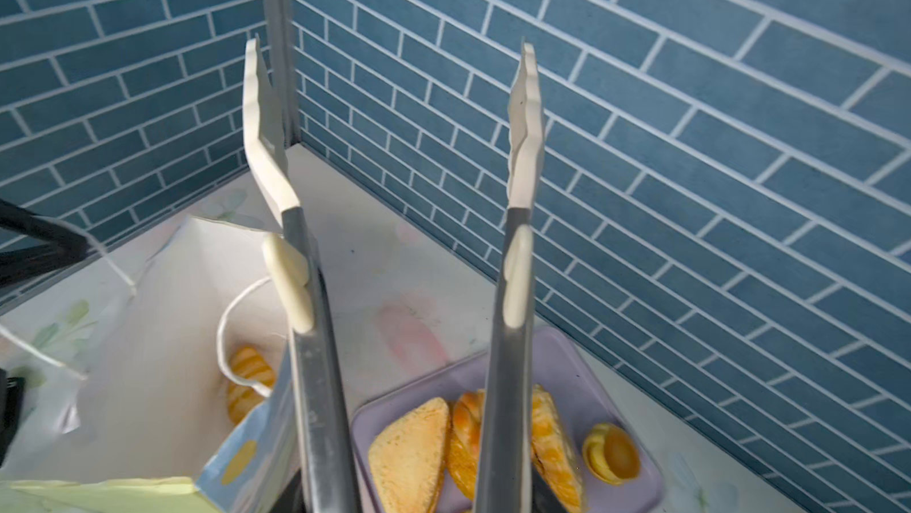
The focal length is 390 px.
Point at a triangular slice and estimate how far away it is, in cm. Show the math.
Position in the image: (409, 445)
Edge pixels: (369, 462), (443, 470)
Size in pixels = √((443 − 369)² + (470 − 462)²) = 74 px
True size ≈ 9.0 cm
Distance = focal length × true size / size in pixels = 390 × 9.0 / 74 = 47.4 cm
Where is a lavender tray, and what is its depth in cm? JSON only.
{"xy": [619, 507], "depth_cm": 53.0}
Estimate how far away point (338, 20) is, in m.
0.607
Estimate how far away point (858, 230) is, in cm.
37.1
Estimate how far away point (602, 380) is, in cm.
62.6
